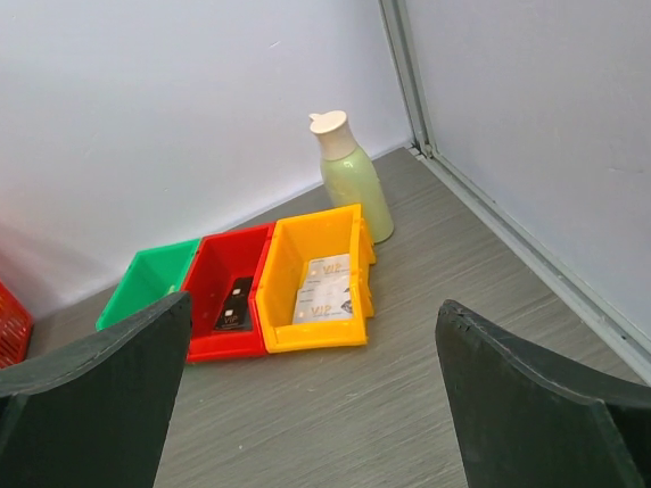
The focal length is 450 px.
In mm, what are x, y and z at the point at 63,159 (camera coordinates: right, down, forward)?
(-408, -131, 685)

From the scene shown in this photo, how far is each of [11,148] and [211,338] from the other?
43.8cm

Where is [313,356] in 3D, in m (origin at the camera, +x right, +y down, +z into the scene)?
(-0.014, 0.131, 0.515)

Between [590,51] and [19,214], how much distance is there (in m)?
0.797

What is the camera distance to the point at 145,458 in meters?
0.111

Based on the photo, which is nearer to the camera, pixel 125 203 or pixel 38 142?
pixel 38 142

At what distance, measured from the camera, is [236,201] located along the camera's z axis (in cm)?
80.8

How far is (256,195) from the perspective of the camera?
0.812m

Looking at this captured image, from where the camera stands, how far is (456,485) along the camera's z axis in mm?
367

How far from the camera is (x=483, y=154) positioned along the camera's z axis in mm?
595

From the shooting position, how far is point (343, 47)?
704mm

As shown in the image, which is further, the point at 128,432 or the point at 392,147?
the point at 392,147

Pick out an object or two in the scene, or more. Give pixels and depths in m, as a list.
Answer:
- bins [318, 335]: 0.487 m

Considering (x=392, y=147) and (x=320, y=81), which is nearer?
(x=320, y=81)

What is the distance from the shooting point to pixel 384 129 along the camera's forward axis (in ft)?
2.641

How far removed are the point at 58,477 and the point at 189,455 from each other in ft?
1.491

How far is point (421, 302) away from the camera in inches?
20.42

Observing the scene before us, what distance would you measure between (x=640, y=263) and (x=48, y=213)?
2.645 feet
